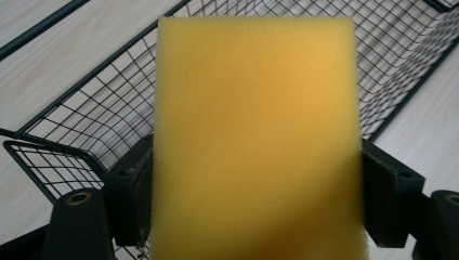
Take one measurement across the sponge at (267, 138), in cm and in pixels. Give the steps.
Real size ≈ 6.6 cm
Edges: (154, 138), (359, 138)
Size in pixels = 359 − 154 = 205 px
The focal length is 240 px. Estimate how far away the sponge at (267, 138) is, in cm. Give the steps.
Distance from the camera = focal length × real size / size in pixels = 240 × 6.6 / 205 = 7.7 cm
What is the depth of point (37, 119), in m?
0.14
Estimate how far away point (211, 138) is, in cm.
7.3
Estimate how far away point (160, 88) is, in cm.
7.4
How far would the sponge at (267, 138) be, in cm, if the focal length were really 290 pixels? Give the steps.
Distance from the camera = focal length × real size / size in pixels = 290 × 6.6 / 205 = 9.3 cm
